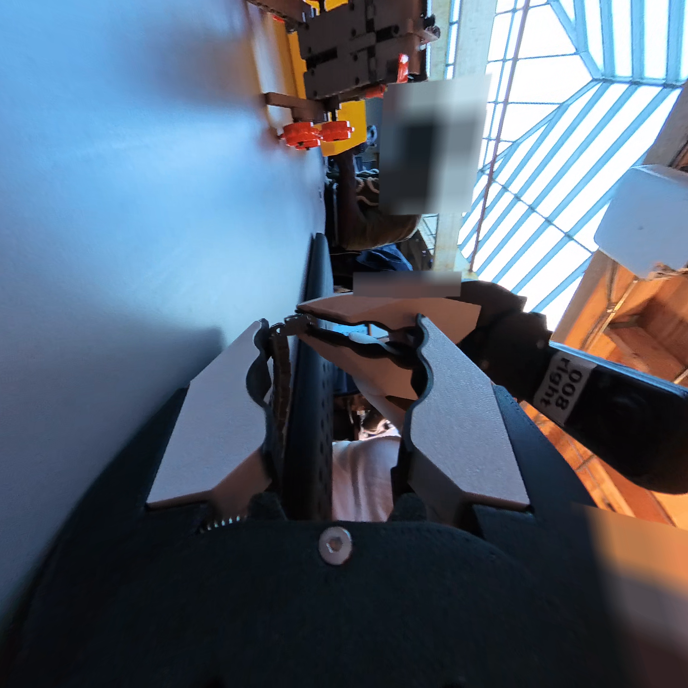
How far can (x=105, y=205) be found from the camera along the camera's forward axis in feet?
0.251

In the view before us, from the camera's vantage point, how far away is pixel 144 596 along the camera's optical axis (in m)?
0.045

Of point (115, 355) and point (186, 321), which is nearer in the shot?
point (115, 355)

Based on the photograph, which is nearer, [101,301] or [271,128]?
[101,301]

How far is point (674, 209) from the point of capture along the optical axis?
64.35 inches

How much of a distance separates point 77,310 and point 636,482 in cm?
20.2

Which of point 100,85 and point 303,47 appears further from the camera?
point 303,47

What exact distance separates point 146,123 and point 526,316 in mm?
198

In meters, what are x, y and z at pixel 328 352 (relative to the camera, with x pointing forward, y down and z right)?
(0.148, 0.004, -0.008)

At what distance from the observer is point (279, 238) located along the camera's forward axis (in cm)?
25.6

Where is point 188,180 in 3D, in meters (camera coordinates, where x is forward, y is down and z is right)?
(0.118, -0.067, -0.064)

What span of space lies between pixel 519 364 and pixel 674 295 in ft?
11.806

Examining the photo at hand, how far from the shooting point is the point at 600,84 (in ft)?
14.762

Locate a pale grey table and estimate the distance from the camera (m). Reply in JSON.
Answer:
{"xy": [130, 223], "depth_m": 0.084}

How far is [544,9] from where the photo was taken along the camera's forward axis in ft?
15.253

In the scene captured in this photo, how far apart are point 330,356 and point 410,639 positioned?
0.116 metres

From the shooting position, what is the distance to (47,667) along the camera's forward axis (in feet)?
0.135

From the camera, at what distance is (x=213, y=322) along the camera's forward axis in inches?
4.96
